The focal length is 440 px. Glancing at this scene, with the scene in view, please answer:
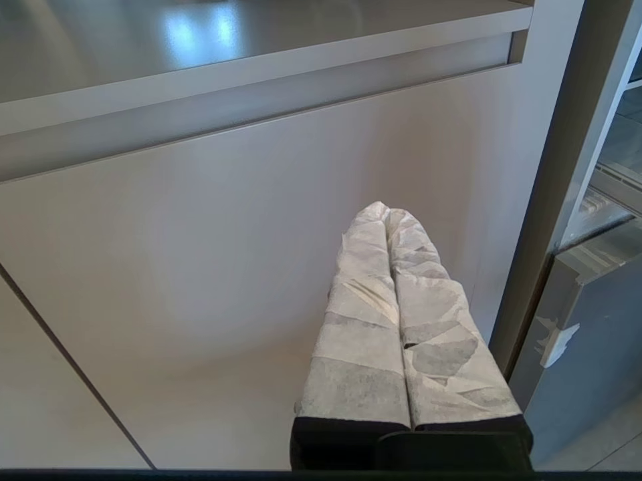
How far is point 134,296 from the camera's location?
1.145ft

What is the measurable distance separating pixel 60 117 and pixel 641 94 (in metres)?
0.73

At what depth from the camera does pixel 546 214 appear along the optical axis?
2.118 ft

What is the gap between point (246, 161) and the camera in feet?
1.10

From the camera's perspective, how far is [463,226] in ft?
1.77

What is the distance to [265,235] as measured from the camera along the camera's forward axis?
0.38 meters

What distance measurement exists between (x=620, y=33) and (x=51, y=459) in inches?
27.98

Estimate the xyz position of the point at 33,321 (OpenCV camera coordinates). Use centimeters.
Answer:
(-20.4, 5.8, 31.9)

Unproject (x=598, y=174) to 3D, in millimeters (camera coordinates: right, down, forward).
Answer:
(418, -100, 624)

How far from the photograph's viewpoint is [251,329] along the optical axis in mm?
439

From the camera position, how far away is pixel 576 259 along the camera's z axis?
687mm

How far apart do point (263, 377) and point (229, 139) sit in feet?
0.94

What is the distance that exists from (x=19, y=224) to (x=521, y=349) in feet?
2.90

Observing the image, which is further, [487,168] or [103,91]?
[487,168]

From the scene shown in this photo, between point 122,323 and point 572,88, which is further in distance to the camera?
point 572,88

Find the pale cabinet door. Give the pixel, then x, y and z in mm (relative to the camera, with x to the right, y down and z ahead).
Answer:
(185, 268), at (-109, 23, 358)

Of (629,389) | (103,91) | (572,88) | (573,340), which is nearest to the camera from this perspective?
(103,91)

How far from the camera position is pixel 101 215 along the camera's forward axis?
0.985 feet
